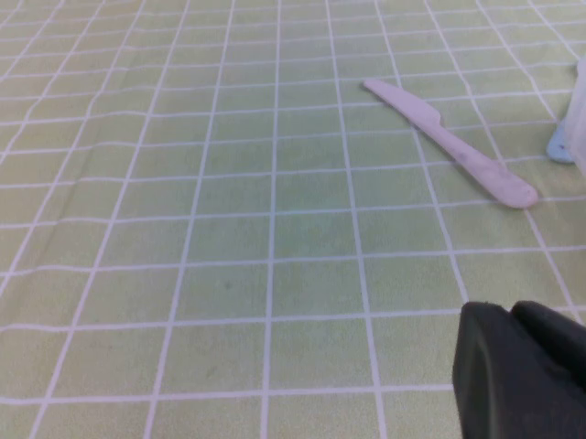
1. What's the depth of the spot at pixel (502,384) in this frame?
roughly 80mm
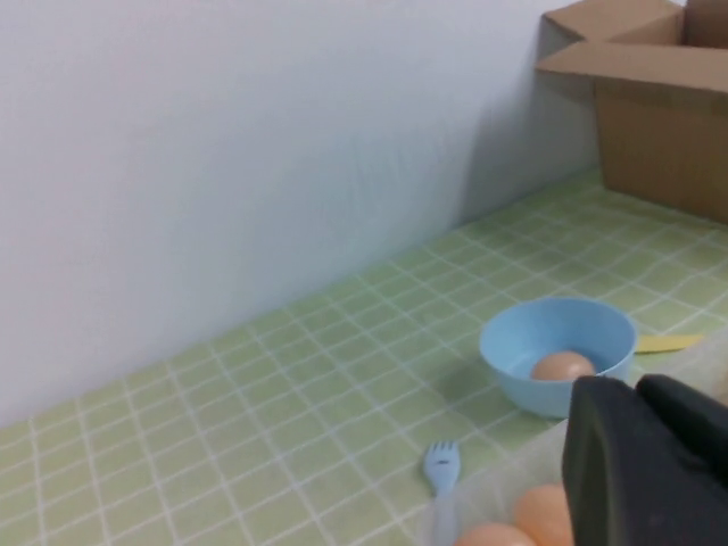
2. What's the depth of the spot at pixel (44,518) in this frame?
roughly 575mm
